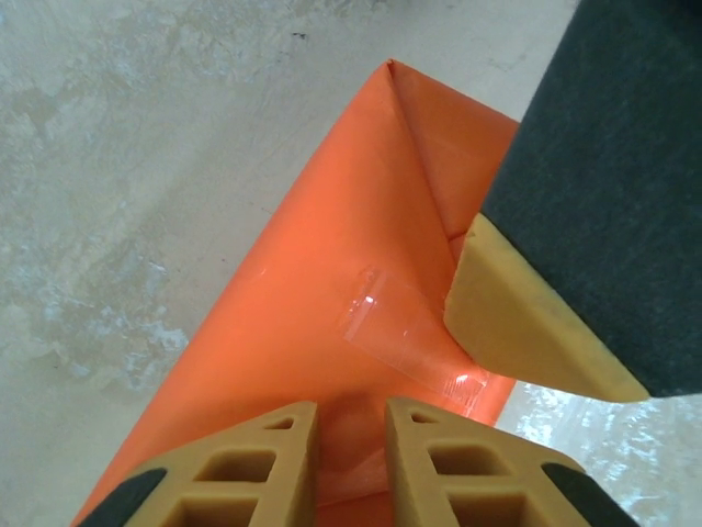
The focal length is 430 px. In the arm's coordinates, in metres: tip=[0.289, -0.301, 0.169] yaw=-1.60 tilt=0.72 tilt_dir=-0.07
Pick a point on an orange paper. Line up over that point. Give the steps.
Orange paper: at (327, 315)
Going straight down, the gripper lands at: (350, 416)
Gap right in the picture ~ -0.006 m
Gap up in the picture ~ 0.022 m
Picture right, in the arm's axes = (cos(yaw), sin(yaw)) = (cos(-1.60), sin(-1.60)) = (-0.029, -1.000)
Picture up, in the arm's axes = (-sin(yaw), cos(yaw)) = (1.000, -0.029)
Move = gap right * picture right + gap up * picture up = -0.006 * (-0.029, -1.000) + 0.022 * (1.000, -0.029) = (0.022, 0.005) m
Goal = tip + move = (0.289, -0.301) + (0.022, 0.005) = (0.311, -0.296) m
Length of the move = sqrt(0.022**2 + 0.005**2) = 0.023 m
Lined up already (within 0.02 m)? 0.023 >= 0.02, so no
